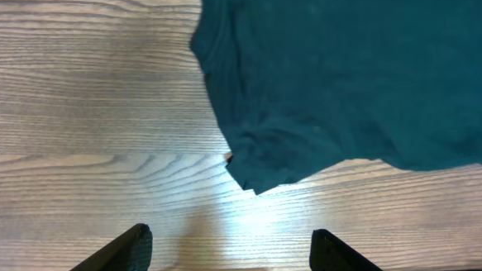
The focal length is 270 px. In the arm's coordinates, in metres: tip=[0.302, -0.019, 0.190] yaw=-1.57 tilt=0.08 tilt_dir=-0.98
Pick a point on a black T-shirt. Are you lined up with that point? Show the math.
Black T-shirt: at (350, 76)
Going straight down, the gripper lands at: (220, 98)
Error right in the image ≈ 0.134 m
Error up in the image ≈ 0.023 m
Image right, in the arm's axes = (cos(yaw), sin(yaw)) = (cos(-1.57), sin(-1.57)) = (0.001, -1.000)
Image up, in the arm's axes = (-sin(yaw), cos(yaw)) = (1.000, 0.001)
Move = error right · image right + error up · image up = 0.134 · (0.001, -1.000) + 0.023 · (1.000, 0.001) = (0.023, -0.134) m
New position = tip + move = (0.302, -0.019) + (0.023, -0.134) = (0.325, -0.153) m
Length of the move = √(0.023² + (-0.134)²) = 0.136 m
Lined up (within 0.02 m)? 0.136 ≥ 0.02, so no
